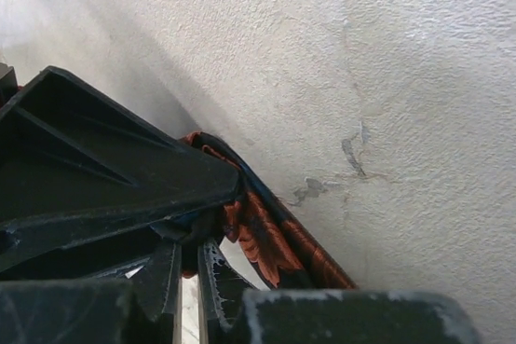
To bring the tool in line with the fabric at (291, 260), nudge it right.
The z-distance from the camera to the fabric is 136 mm.
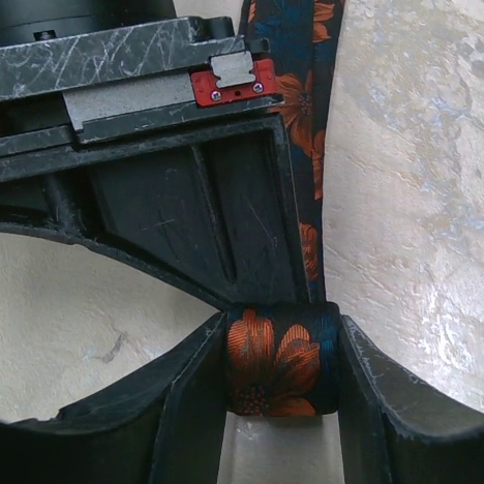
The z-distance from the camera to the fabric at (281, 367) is 129 mm.
